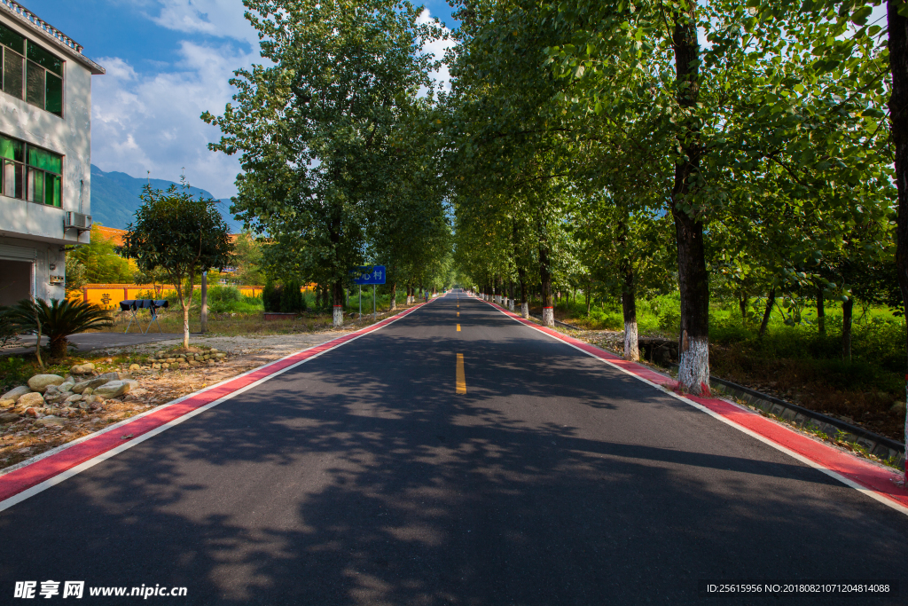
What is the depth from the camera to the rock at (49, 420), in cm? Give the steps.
Edge pixels: (35, 421), (68, 420)
Actual size parallel to the image plane ~ 41.0 cm
Size in the image = sqrt((68 - 35)**2 + (421 - 420)**2) = 33 px
Focal length ~ 430 px
Depth = focal length * actual size / size in the image = 430 * 41.0 / 33 = 534.2 cm
